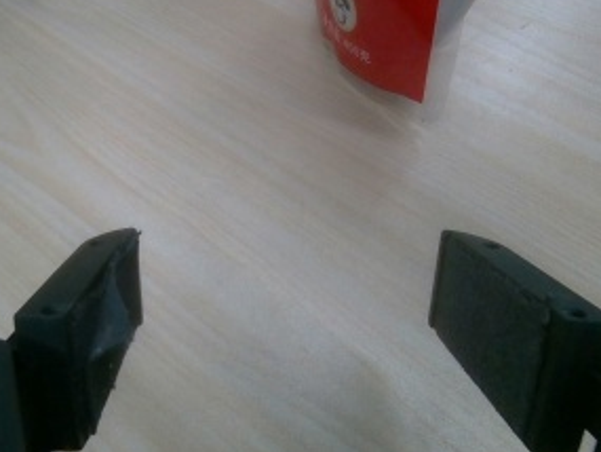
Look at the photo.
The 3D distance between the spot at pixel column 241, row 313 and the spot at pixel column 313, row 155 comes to 6.8 cm.
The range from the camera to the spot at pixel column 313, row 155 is 17.2 cm.
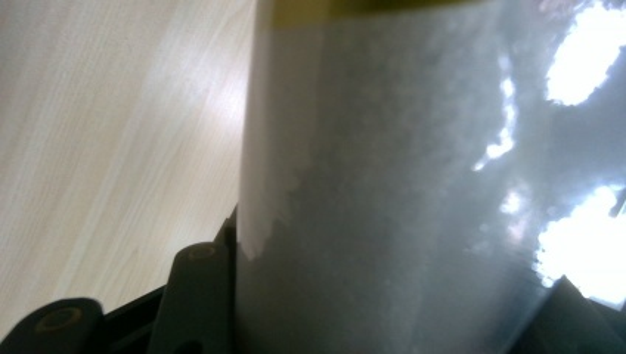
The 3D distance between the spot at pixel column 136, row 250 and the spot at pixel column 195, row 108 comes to 13.2 cm.
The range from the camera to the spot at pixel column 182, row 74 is 23.9 cm.
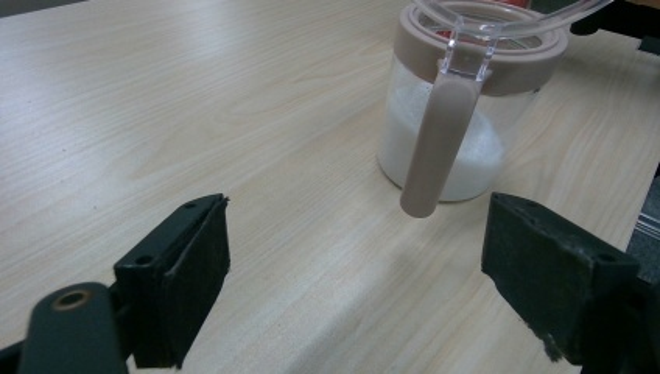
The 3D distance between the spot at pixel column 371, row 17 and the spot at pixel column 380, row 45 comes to 8.4 cm.
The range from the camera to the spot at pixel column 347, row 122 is 26.1 cm.
